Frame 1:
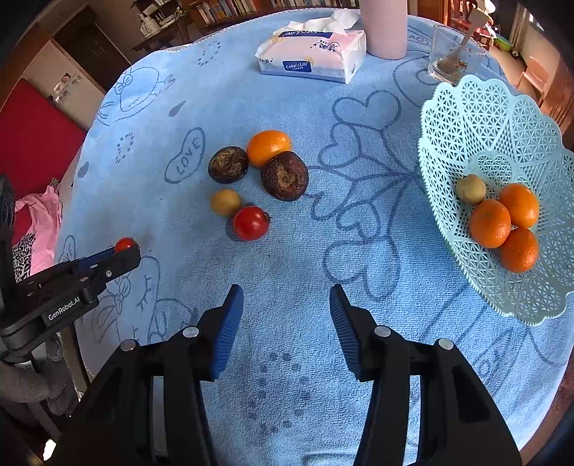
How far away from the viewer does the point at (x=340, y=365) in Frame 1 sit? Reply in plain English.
The estimated depth of the point at (x=340, y=365) in Frame 1 from the camera is 142 millimetres.
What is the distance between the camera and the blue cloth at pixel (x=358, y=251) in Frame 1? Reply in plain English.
The distance between the lens and the blue cloth at pixel (x=358, y=251) in Frame 1 is 162 millimetres.
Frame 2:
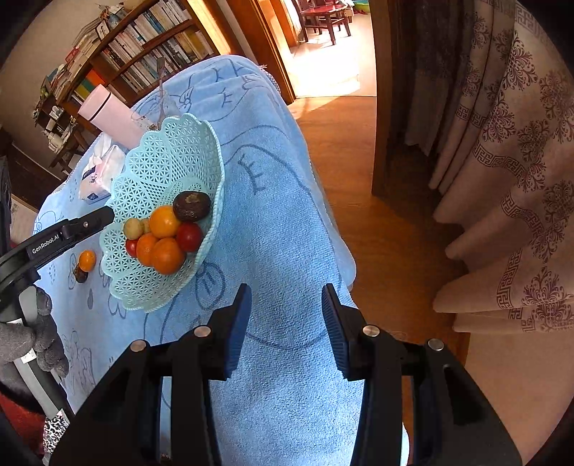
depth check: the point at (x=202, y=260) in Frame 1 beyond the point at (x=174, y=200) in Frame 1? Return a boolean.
False
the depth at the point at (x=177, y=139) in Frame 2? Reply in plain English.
The camera is separated from the point at (x=177, y=139) in Frame 2 by 224 millimetres.
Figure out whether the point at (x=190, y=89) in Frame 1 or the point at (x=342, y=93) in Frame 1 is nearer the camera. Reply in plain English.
Between the point at (x=342, y=93) in Frame 1 and the point at (x=190, y=89) in Frame 1, the lens is nearest to the point at (x=342, y=93) in Frame 1.
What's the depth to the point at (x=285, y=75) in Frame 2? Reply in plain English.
From where the picture was taken, the point at (x=285, y=75) in Frame 2 is about 1118 millimetres away.
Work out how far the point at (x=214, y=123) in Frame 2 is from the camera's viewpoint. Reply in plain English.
The point at (x=214, y=123) in Frame 2 has a depth from the camera of 274 millimetres.
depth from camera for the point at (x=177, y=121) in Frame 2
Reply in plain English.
From where the picture was taken, the point at (x=177, y=121) in Frame 2 is about 204 millimetres away.
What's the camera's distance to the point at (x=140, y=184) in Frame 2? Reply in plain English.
From where the picture was taken, the point at (x=140, y=184) in Frame 2 is about 251 millimetres away.
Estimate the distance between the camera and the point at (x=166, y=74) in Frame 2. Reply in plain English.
The range from the camera to the point at (x=166, y=74) in Frame 2 is 923 millimetres.
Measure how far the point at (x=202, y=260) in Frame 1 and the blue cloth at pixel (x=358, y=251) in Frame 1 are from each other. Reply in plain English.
The distance from the point at (x=202, y=260) in Frame 1 to the blue cloth at pixel (x=358, y=251) in Frame 1 is 140 millimetres.
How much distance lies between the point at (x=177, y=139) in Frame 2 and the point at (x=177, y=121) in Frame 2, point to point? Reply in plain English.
The point at (x=177, y=139) in Frame 2 and the point at (x=177, y=121) in Frame 2 sit about 26 millimetres from each other.
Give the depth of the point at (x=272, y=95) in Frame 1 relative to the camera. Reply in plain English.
The photo places the point at (x=272, y=95) in Frame 1 at a depth of 229 millimetres.
